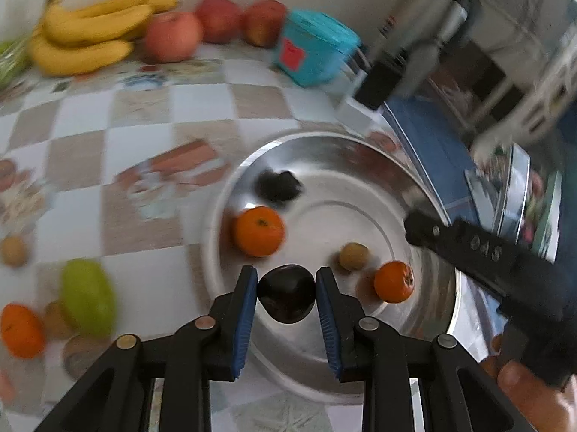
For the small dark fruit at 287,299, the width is 3 cm.
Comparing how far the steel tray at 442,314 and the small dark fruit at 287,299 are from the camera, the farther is the steel tray.
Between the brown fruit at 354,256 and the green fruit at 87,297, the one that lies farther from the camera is the brown fruit.
